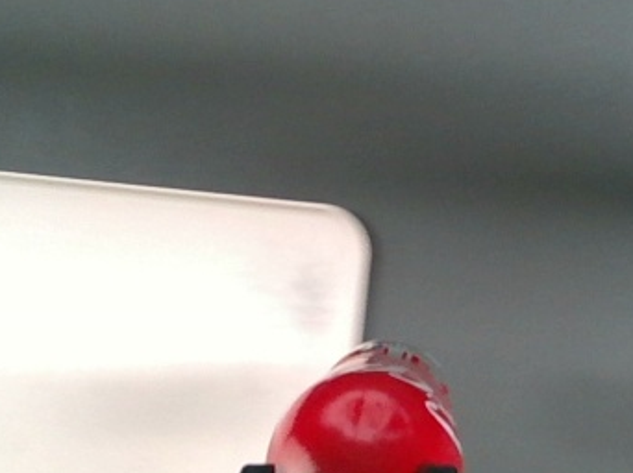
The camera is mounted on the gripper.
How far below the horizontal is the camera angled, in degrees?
About 81°.
